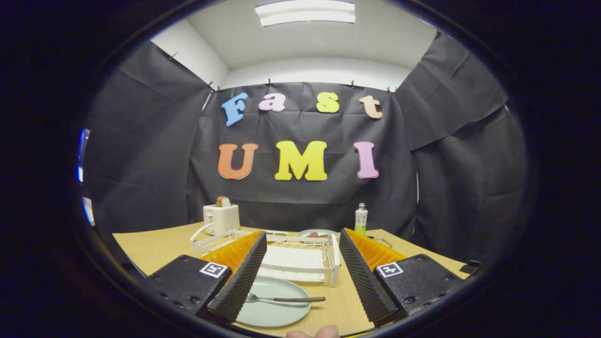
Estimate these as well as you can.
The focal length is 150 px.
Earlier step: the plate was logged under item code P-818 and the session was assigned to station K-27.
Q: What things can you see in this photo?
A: There is a plate with a fork, a white rack, a white toaster, a bottle, colorful letters on a black curtain, and two gripper jaws.
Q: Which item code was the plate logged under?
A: P-818
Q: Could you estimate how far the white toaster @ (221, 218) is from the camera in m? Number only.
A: 0.588
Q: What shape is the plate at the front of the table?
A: Round
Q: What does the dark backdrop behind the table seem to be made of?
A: Black fabric
